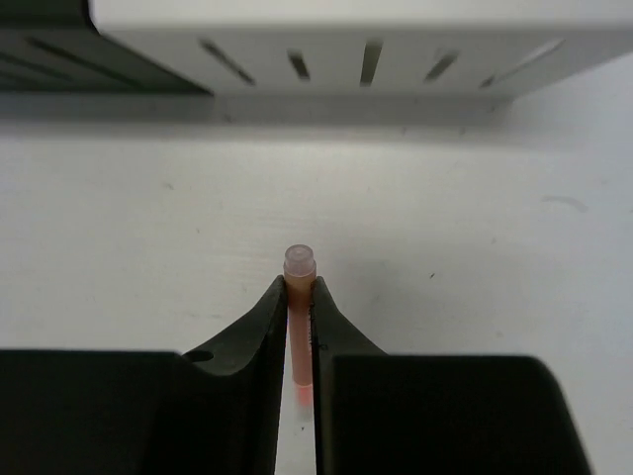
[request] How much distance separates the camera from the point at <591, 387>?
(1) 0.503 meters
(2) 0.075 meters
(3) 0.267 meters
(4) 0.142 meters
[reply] 3
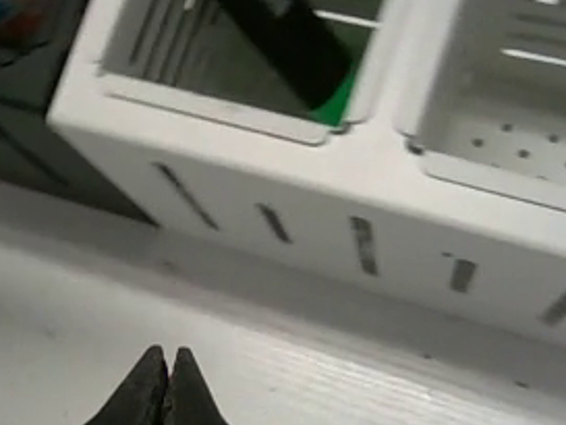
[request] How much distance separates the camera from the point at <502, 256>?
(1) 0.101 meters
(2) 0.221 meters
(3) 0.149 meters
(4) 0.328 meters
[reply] 2
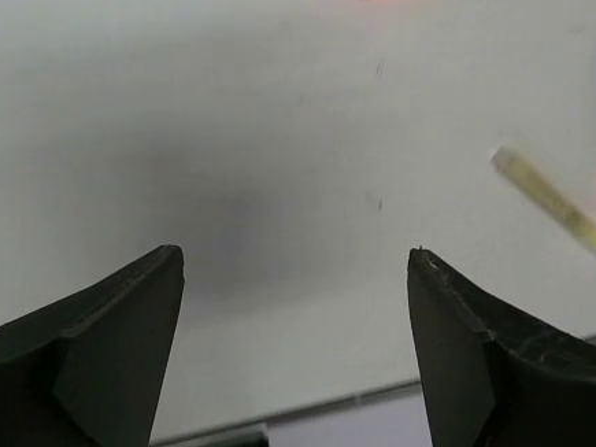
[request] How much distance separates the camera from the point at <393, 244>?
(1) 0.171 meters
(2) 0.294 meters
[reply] 2
